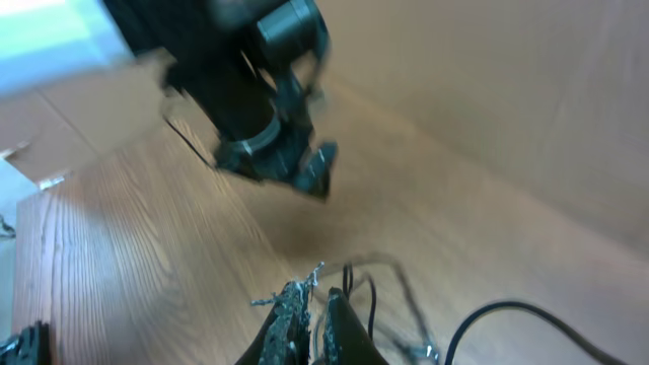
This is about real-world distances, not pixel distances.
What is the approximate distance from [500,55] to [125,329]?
2.252 ft

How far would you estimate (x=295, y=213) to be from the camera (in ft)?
1.923

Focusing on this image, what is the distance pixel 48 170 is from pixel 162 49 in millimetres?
811

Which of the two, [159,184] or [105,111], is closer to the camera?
[159,184]

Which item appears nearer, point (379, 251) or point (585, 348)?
point (585, 348)

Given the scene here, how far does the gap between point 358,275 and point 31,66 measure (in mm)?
422

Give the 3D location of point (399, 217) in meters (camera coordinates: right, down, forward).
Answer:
(0.126, 0.060, 0.537)

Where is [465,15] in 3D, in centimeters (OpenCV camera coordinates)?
(20.6, -23.6, 46.6)

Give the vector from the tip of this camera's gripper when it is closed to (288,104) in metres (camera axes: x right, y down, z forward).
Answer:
(-0.032, -0.109, 0.224)

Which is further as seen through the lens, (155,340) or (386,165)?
(386,165)

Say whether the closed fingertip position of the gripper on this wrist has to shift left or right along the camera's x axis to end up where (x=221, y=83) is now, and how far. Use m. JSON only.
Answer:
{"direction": "left", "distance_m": 0.079}

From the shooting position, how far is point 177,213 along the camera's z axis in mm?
648

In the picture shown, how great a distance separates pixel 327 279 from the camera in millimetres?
490

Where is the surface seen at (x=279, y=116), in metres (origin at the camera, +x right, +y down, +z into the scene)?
(-0.041, -0.062, 0.317)

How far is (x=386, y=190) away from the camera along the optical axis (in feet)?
1.902

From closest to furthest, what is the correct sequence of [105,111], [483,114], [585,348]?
1. [585,348]
2. [483,114]
3. [105,111]

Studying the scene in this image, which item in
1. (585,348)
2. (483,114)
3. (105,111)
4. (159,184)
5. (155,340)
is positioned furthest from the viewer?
(105,111)

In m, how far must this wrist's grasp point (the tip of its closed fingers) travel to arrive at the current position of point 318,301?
0.400

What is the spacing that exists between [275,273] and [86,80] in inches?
24.86

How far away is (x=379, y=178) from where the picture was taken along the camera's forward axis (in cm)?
59.9

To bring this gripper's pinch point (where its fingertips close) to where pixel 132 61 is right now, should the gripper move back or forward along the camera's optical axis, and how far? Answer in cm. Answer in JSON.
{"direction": "forward", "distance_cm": 12.3}

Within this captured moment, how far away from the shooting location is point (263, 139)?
1.019 feet

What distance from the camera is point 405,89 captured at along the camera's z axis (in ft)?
2.180

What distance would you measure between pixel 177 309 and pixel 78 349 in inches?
6.31

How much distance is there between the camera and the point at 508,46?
1.436ft

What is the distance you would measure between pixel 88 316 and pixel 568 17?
2.590ft

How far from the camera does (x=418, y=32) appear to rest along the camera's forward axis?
1.825 feet
